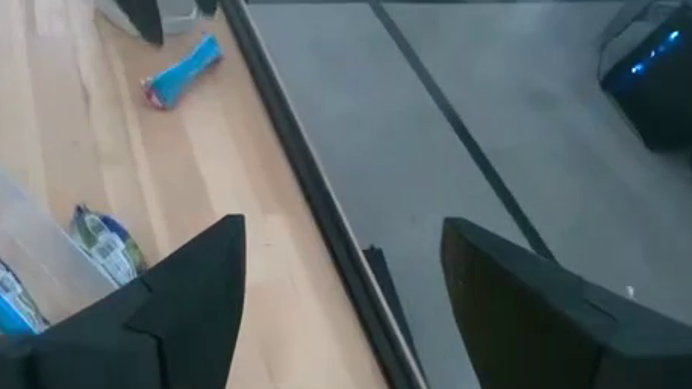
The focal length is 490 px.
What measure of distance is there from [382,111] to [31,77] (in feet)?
4.99

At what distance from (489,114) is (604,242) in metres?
0.66

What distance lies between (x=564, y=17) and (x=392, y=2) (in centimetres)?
115.5

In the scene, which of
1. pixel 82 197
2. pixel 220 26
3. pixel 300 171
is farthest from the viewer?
pixel 220 26

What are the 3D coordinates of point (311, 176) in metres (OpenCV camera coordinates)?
(-0.038, -0.020, 0.529)

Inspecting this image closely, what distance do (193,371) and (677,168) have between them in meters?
2.84

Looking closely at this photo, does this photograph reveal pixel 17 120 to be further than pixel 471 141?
No

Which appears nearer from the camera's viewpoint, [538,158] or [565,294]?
[565,294]

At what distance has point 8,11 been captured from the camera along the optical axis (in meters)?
0.51

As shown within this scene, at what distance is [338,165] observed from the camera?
1.69m

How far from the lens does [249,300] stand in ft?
1.46

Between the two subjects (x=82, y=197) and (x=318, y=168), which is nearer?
(x=82, y=197)

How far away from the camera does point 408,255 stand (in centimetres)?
160.3

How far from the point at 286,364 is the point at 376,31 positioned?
196.0 cm

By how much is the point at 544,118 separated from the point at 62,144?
2.17 m

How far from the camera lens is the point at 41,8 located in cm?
52.7

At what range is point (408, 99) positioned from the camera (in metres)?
2.00

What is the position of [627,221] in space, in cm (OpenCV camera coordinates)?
(111.9, 10.6, 209.3)

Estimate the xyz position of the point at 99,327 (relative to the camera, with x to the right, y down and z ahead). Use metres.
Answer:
(-0.031, 0.017, 0.059)

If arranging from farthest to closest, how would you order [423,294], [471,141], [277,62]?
[471,141] → [277,62] → [423,294]

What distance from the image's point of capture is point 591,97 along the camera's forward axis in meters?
2.52

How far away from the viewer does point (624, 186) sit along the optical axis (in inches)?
87.08

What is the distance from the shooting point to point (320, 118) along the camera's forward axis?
1765 millimetres
